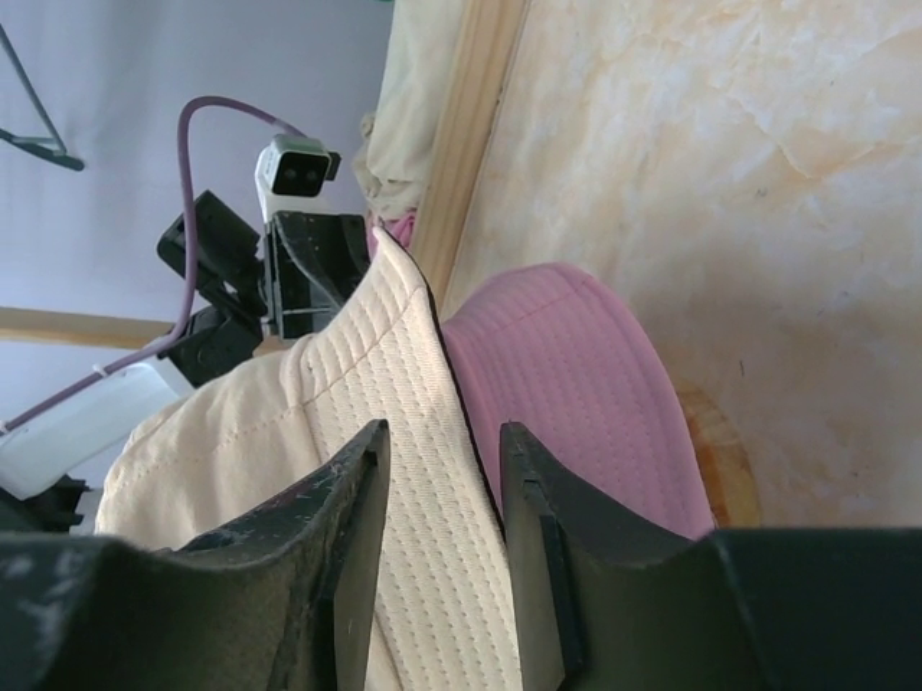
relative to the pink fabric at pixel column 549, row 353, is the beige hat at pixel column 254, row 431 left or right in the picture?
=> left
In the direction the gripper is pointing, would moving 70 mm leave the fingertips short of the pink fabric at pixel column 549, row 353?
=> Nope.
